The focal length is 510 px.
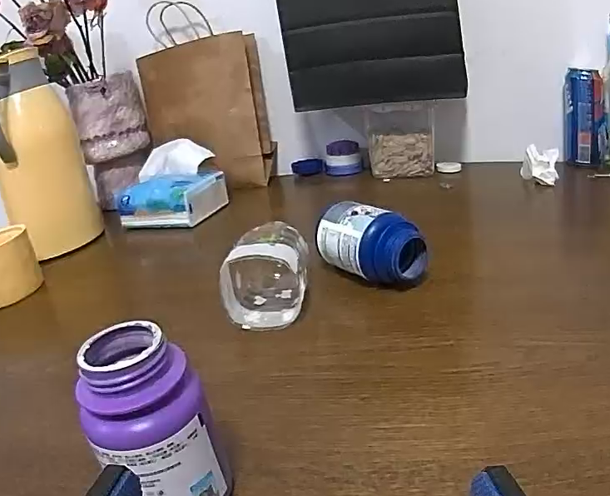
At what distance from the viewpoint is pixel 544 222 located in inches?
21.25

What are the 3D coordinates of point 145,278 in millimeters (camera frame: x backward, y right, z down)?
(-542, -174, 30)

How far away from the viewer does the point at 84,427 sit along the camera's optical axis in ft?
0.68

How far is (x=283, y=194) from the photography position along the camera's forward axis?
773 millimetres

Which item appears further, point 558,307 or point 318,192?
point 318,192

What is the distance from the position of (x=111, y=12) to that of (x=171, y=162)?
364mm

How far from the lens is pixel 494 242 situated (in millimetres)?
502

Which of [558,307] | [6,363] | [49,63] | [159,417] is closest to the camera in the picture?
[159,417]

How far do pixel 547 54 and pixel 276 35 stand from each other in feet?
1.45

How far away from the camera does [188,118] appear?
2.711 ft

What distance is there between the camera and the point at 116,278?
56.1 centimetres

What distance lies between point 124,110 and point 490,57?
60.4 cm

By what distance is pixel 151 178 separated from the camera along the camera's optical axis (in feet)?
2.38

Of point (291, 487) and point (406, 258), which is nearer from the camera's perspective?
point (291, 487)

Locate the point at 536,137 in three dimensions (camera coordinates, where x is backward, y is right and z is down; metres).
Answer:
(-0.793, 0.386, -0.198)

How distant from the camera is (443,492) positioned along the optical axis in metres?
0.23

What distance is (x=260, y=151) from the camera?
818mm

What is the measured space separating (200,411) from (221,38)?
69.4 centimetres

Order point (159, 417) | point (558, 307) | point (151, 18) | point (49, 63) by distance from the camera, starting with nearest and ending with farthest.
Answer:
point (159, 417)
point (558, 307)
point (49, 63)
point (151, 18)

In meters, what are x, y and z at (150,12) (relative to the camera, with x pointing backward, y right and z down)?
(-0.812, -0.268, -0.424)

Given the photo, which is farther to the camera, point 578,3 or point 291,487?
point 578,3

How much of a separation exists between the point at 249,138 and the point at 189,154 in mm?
135

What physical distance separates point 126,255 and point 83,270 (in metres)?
0.06
